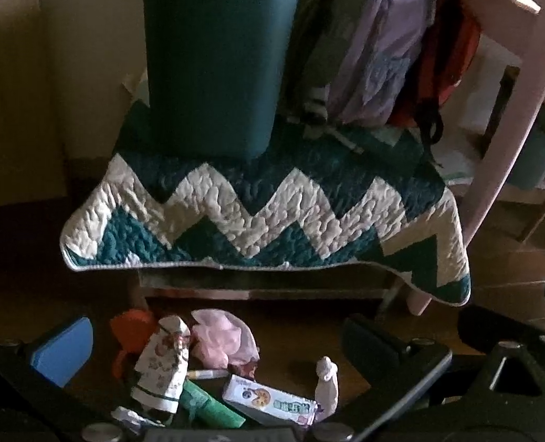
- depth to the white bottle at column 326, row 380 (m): 0.748
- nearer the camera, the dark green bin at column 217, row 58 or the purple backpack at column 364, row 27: dark green bin
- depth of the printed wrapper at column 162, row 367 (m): 0.682
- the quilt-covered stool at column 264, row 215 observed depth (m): 0.617
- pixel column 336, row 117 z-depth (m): 0.729
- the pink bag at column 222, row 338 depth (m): 0.718
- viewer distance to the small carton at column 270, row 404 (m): 0.668
